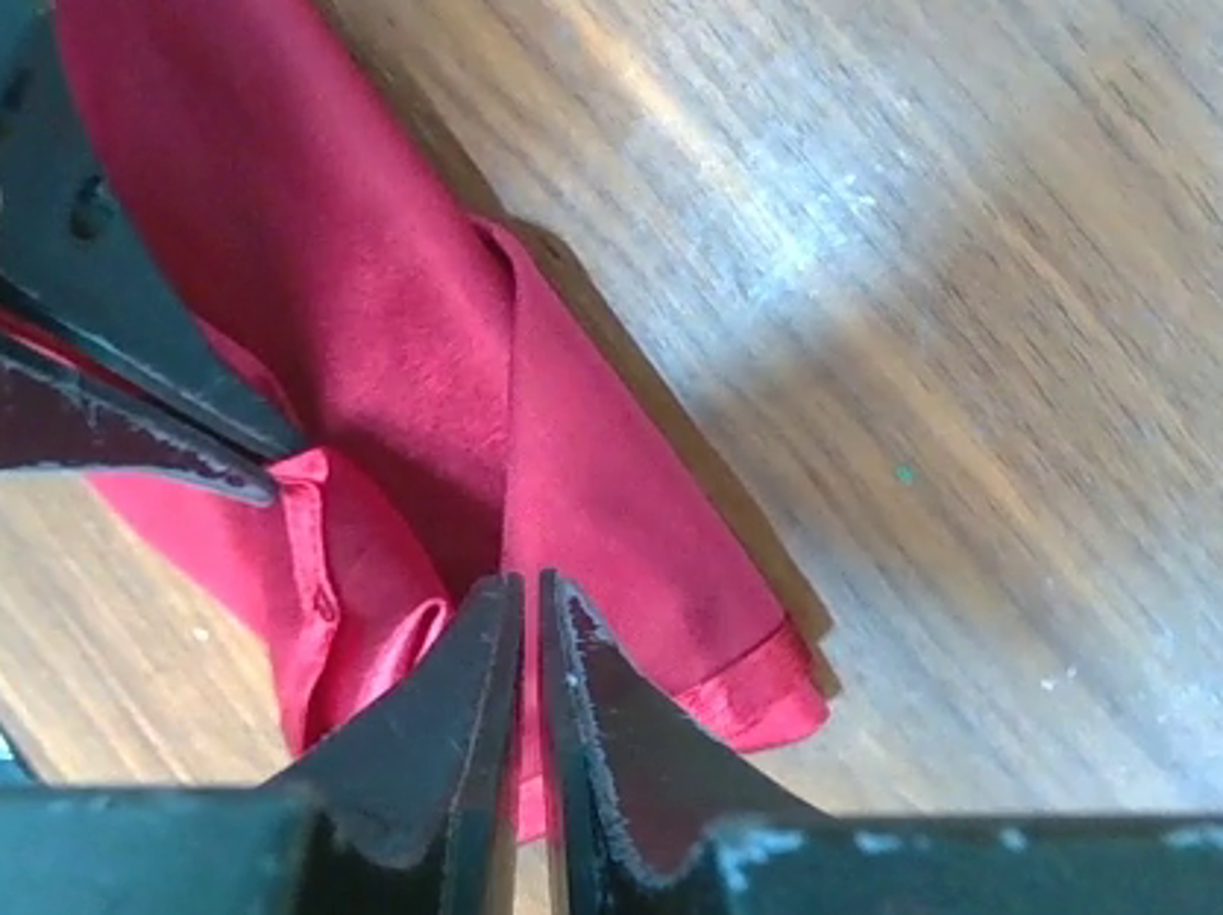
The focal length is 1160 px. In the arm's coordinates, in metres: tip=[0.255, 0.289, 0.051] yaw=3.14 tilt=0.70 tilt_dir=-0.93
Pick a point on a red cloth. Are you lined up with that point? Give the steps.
Red cloth: at (485, 444)
Spot straight below the gripper: (617, 521)
Offset right in the picture ≈ -0.026 m
Offset up in the picture ≈ 0.006 m
Picture right, in the arm's axes = (cos(yaw), sin(yaw)) = (cos(3.14), sin(3.14)) = (-1.000, 0.002)
Picture up, in the arm's axes = (-sin(yaw), cos(yaw)) = (-0.002, -1.000)
Move = offset right * picture right + offset up * picture up = -0.026 * (-1.000, 0.002) + 0.006 * (-0.002, -1.000) = (0.026, -0.006) m
Goal = tip + move = (0.255, 0.289) + (0.026, -0.006) = (0.281, 0.283) m
Distance to move = sqrt(0.026^2 + (-0.006)^2) = 0.027 m
Lined up (within 0.02 m)? 0.027 >= 0.02, so no
